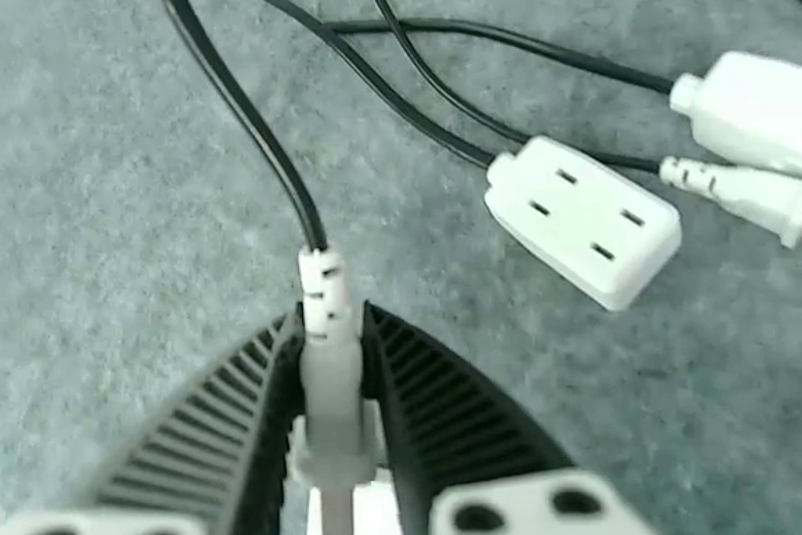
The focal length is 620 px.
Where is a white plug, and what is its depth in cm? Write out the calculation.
Location: (608, 234)
Edge pixels: (499, 155), (658, 271)
Size in the image = √((658 - 499)² + (271 - 155)²) = 197 px
Real size ≈ 5.6 cm
Distance = focal length × real size / size in the image = 620 × 5.6 / 197 = 17.6 cm
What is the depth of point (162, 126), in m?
0.268
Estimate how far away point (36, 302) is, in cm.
26.9
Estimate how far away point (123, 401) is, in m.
0.239
